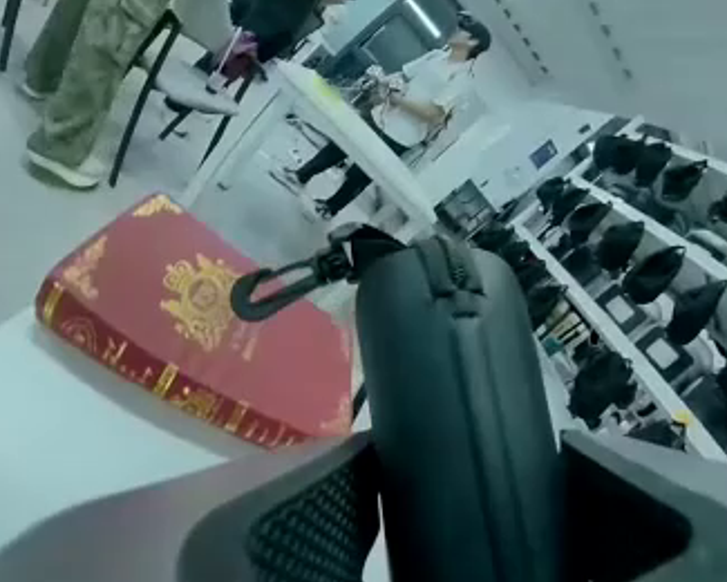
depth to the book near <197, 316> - 29.8 centimetres
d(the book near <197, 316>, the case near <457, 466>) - 27.9 centimetres
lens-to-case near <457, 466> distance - 7.3 centimetres
